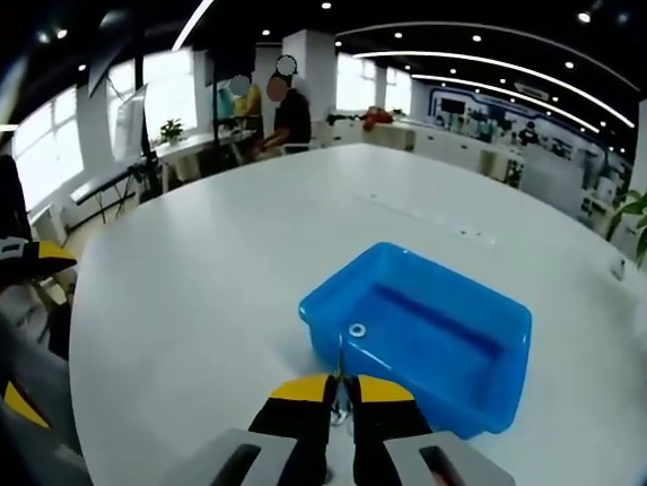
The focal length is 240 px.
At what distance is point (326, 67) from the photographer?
328.3cm

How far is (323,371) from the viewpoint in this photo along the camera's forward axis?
0.557 feet

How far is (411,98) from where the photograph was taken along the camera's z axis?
16.669ft

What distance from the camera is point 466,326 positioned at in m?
0.188

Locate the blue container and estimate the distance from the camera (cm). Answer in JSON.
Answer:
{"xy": [429, 331], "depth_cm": 19.5}

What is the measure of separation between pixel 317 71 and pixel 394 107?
2.643m

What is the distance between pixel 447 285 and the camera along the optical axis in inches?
7.68

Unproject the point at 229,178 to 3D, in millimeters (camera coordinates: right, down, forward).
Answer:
(-269, -187, 630)

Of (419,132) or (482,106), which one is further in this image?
(482,106)

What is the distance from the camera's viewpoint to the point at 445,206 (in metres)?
0.450

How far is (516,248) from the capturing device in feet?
1.050

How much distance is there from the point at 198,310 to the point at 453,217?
0.440 metres

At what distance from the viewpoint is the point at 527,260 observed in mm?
288

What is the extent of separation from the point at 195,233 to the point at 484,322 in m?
0.421

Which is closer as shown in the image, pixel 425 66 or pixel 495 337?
pixel 495 337

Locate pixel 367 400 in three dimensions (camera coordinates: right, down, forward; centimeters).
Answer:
(1.5, 5.7, 7.2)

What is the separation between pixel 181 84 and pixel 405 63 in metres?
5.089

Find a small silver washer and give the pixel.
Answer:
(356,331)

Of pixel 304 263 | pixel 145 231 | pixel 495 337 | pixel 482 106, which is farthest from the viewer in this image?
pixel 482 106
